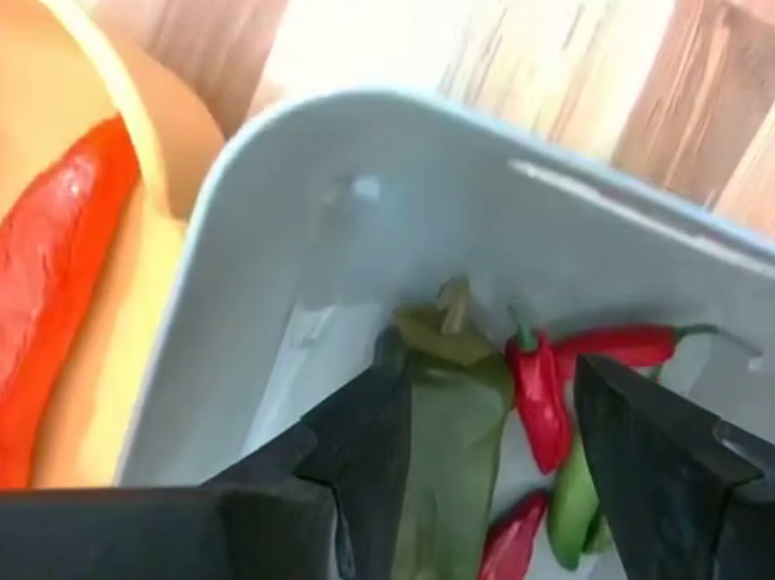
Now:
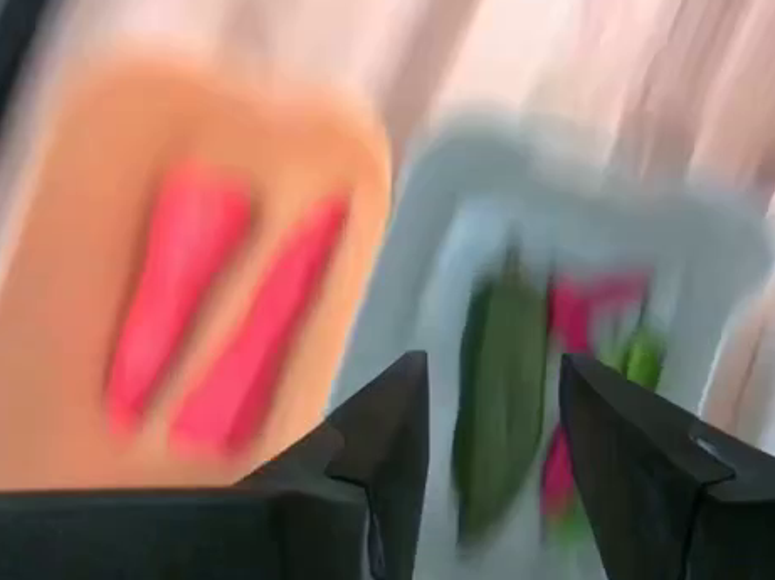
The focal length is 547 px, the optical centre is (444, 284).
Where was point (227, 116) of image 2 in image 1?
out of view
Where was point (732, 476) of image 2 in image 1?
on the gripper
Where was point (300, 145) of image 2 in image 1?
[22, 44]
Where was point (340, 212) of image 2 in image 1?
[121, 197]
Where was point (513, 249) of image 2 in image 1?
[451, 269]
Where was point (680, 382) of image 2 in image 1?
hidden
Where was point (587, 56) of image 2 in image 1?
out of view
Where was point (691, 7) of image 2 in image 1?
out of view
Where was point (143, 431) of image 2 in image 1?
out of view
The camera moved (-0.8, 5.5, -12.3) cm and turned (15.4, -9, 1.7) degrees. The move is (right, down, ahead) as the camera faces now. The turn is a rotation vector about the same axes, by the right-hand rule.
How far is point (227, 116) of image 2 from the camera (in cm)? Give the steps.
Same point in image 1: out of view, so can't triangulate
Depth ≈ 27.7 cm
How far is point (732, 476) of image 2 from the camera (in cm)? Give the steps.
Same point in image 1: it moves with the camera, so can't triangulate
Depth ≈ 5.9 cm
